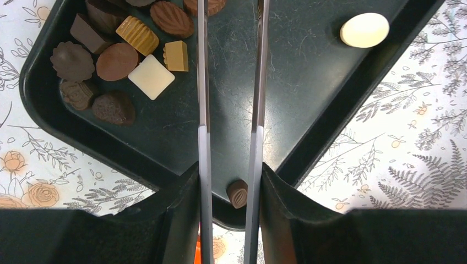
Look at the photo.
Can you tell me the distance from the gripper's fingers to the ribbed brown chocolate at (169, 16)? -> approximately 12.5 cm
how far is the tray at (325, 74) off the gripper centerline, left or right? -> right 8.7 cm
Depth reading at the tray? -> approximately 22.2 cm
